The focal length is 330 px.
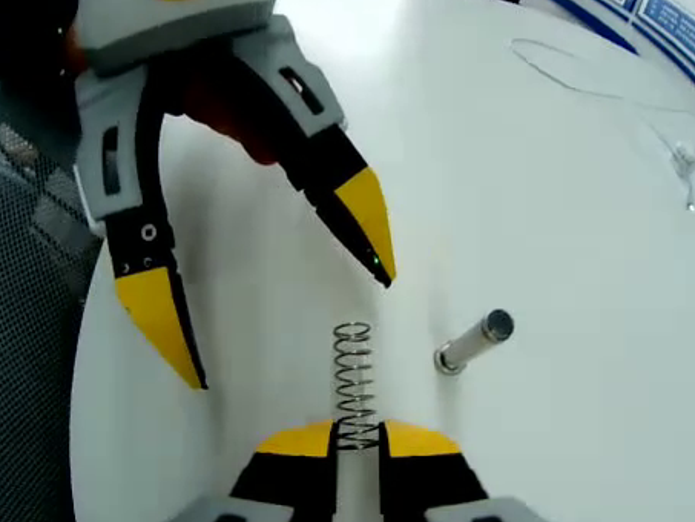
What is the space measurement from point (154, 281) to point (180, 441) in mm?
95

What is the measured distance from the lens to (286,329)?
0.524 feet

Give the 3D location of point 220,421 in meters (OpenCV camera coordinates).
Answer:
(-0.064, 0.079, 0.137)

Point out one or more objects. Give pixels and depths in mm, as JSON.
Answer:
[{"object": "spring", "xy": [355, 370], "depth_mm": 149}, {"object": "pin", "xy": [477, 341], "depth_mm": 105}]

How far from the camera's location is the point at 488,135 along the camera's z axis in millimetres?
231

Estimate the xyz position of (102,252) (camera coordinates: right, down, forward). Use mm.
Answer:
(-177, -7, 184)

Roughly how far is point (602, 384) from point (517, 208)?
0.425ft

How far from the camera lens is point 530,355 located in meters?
0.150

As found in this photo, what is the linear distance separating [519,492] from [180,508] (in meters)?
0.174

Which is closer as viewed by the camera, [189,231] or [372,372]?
[372,372]

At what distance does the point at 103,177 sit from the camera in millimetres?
87

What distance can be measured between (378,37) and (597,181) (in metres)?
0.289

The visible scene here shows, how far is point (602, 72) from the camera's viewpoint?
1.126ft

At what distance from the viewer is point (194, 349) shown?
0.105 metres

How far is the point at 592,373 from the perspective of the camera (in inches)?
5.58

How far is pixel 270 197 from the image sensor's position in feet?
0.656

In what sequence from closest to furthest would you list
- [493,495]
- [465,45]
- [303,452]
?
[303,452] → [493,495] → [465,45]

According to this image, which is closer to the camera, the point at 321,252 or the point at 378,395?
the point at 378,395
